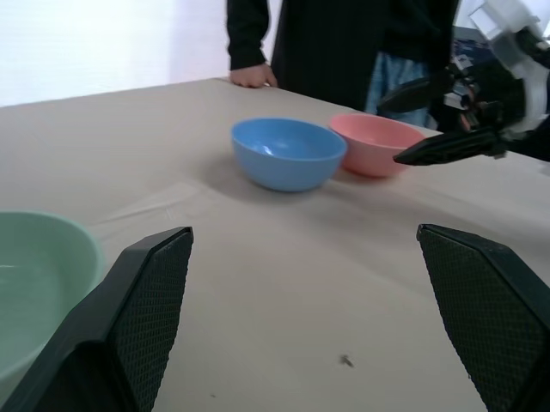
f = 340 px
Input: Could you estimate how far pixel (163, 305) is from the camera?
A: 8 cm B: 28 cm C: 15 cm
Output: A: 8 cm
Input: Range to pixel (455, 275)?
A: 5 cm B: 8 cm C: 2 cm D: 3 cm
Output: B: 8 cm
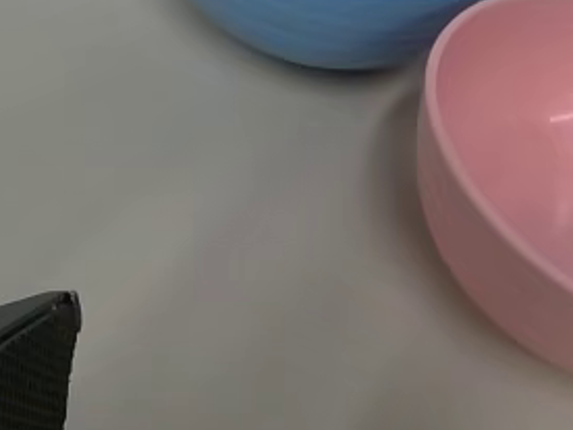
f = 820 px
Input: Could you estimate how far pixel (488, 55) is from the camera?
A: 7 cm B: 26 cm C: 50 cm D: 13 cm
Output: B: 26 cm
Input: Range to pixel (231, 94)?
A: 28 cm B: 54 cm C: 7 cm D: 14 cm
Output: A: 28 cm
